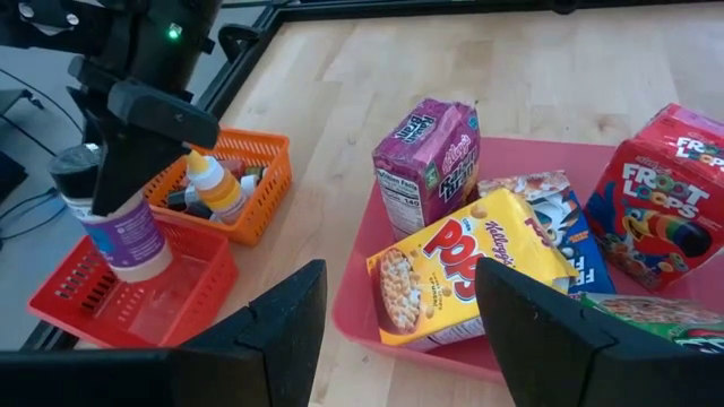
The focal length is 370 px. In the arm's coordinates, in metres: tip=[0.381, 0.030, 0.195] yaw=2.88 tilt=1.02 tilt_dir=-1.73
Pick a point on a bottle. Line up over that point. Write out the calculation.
Bottle: pixel (125, 231)
Spot straight below the gripper: (424, 399)
Gap right in the picture: about -0.203 m
Gap up in the picture: about 0.097 m
Picture right, in the arm's axes = (cos(yaw), sin(yaw)) = (cos(2.88), sin(2.88)) = (-0.966, 0.259)
Picture up, in the arm's axes = (-sin(yaw), cos(yaw)) = (-0.259, -0.966)
Move = gap right * picture right + gap up * picture up = -0.203 * (-0.966, 0.259) + 0.097 * (-0.259, -0.966) = (0.171, -0.146) m
Target = tip + move = (0.381, 0.030) + (0.171, -0.146) = (0.552, -0.116) m
Length of the move = sqrt(0.171^2 + (-0.146)^2) = 0.225 m
Already lined up (within 0.02 m)? 0.225 >= 0.02, so no
